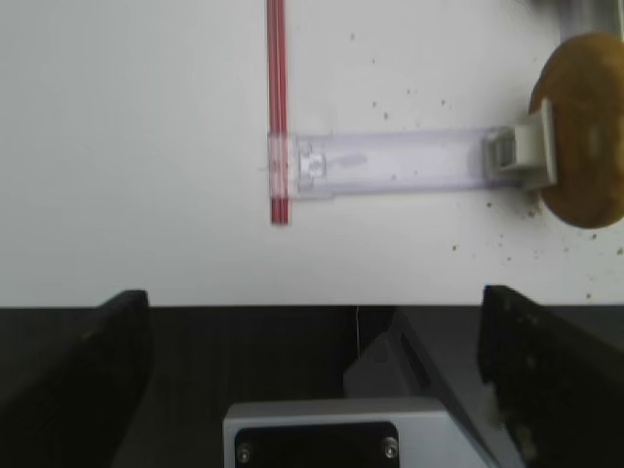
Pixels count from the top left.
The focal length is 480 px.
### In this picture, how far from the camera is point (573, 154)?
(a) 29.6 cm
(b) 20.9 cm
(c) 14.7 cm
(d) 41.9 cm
(b)

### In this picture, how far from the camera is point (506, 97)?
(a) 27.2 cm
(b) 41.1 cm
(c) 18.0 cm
(a)

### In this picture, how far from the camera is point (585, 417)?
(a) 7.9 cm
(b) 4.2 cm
(a)

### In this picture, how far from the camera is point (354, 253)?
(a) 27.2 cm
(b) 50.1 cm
(a)

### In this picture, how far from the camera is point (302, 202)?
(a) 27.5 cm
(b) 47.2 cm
(a)

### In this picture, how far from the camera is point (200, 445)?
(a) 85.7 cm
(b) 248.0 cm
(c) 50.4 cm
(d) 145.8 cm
(a)

